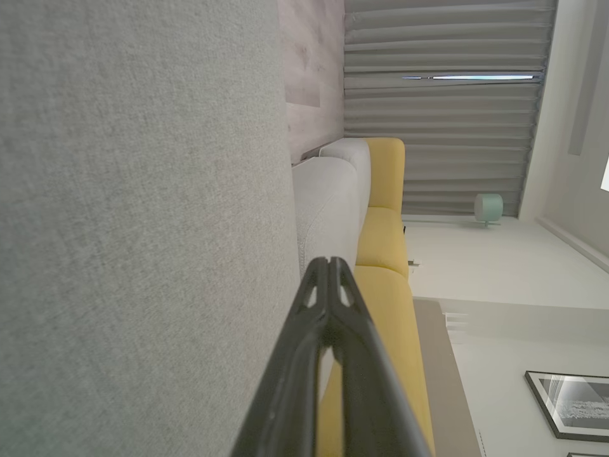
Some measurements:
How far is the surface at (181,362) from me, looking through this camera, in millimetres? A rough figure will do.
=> about 166 mm
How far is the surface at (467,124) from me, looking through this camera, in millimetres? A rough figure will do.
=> about 3227 mm
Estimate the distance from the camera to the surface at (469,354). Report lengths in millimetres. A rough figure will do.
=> about 1796 mm
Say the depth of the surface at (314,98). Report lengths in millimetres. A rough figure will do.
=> about 2041 mm
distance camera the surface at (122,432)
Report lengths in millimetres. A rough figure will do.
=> about 131 mm
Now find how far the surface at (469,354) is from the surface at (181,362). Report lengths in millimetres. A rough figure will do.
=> about 2075 mm
